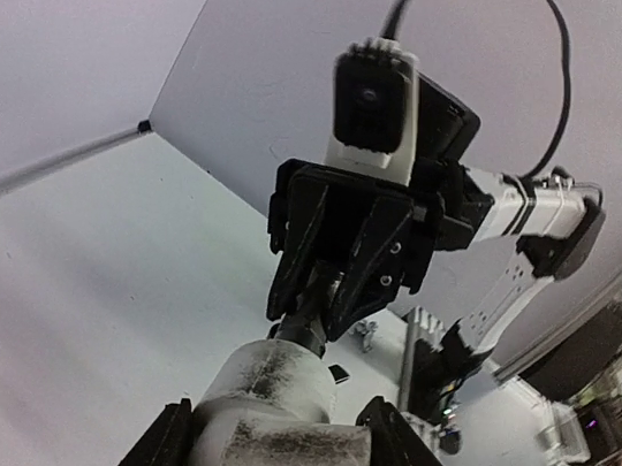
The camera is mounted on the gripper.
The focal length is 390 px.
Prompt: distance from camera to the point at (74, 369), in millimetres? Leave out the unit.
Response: 368

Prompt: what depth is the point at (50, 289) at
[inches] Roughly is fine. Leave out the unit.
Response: 16

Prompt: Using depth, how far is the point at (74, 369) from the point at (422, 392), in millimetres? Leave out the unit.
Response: 571

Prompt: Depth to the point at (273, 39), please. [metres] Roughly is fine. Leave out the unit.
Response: 0.69

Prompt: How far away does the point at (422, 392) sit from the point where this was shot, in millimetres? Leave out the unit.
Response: 662

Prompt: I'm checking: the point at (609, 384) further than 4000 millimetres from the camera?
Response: Nope.

